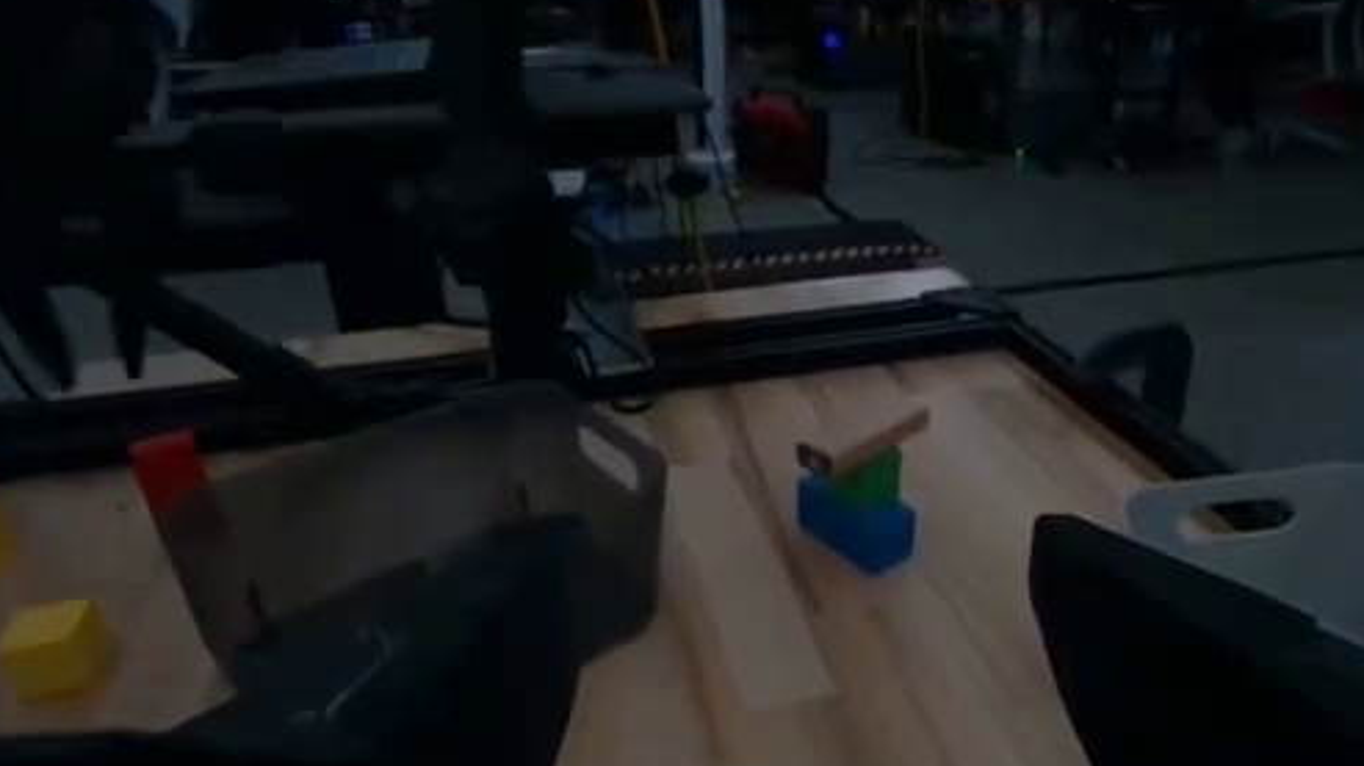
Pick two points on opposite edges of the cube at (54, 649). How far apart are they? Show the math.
Real size ≈ 4.1 cm
Opposite edges: (47, 606), (62, 696)
Size in the image = √((62 − 47)² + (696 − 606)²) = 91 px
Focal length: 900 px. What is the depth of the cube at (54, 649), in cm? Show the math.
Distance = focal length × real size / size in the image = 900 × 4.1 / 91 = 40.5 cm
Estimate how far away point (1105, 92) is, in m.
4.34
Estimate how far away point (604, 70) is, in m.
1.06
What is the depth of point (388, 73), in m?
0.90
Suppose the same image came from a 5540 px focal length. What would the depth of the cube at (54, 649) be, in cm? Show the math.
Distance = focal length × real size / size in the image = 5540 × 4.1 / 91 = 249.6 cm
